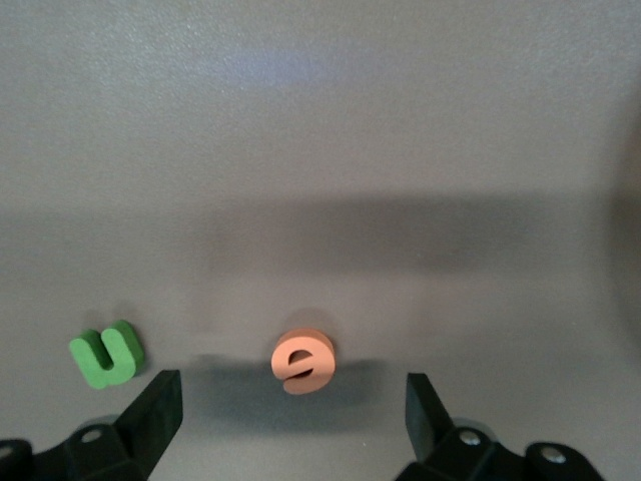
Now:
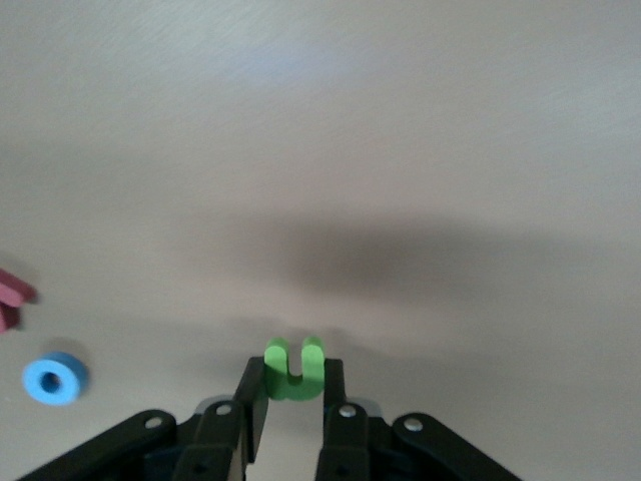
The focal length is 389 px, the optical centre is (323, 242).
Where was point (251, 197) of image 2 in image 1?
[43, 179]
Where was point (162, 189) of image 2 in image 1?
out of view
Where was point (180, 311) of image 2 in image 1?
[13, 321]
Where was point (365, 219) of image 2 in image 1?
[172, 175]
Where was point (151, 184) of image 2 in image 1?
out of view
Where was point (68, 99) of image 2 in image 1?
out of view
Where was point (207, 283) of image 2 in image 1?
[30, 284]
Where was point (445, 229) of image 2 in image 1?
[265, 166]
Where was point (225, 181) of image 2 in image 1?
[10, 167]
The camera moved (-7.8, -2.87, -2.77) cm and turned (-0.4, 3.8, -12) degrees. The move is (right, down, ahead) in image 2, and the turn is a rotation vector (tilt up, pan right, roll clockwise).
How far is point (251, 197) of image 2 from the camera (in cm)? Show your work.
Same point in image 1: (43, 179)
Lens distortion: small
With the camera's turn undone = (43, 179) rotated by (0.4, -3.8, 12) degrees = (22, 110)
Parallax in x = 22 - 251 = -229 px
Pixels from centre = 22 - 323 = -301 px
Depth = (focal length · move right - pixels from centre · move ahead) / parallax = (389 · (-7.8) - (-301) · (-2.77)) / (-229) = (-3034.2 - 833.77) / (-229) = -3867.97 / (-229) = 16.9 cm
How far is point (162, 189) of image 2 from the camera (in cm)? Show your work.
Same point in image 1: out of view, so can't triangulate
Depth ≈ 16.6 cm
